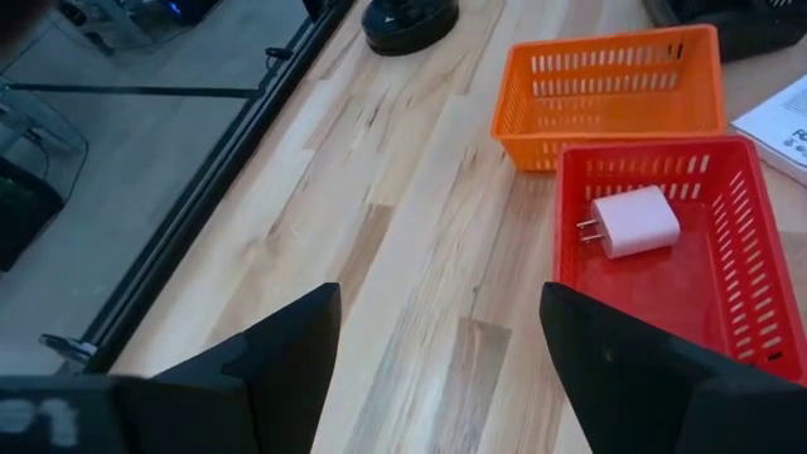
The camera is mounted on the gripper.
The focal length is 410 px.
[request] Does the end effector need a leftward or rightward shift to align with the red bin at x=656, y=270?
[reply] right
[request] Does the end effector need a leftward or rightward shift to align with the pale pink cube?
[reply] right
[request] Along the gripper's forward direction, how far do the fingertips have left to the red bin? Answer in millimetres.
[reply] 165
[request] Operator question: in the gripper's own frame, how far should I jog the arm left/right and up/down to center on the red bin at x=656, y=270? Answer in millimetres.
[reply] right: 166, down: 69
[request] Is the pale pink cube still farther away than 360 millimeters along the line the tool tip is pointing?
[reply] No
